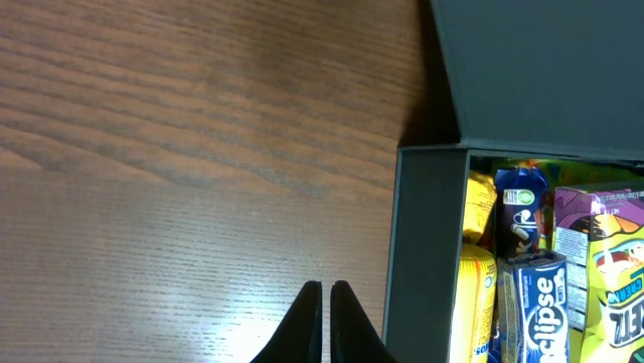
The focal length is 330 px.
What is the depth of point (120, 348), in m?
0.223
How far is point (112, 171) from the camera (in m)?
0.212
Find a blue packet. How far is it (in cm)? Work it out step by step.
Pixel: (530, 281)
Opposite edges: (499, 308), (567, 306)
Span in the image = sqrt((567 - 499)^2 + (308 - 306)^2) = 68 px
Actual span ≈ 4.2 cm
Depth = focal length * actual span / span in the image = 330 * 4.2 / 68 = 20.4 cm
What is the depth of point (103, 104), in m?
0.207
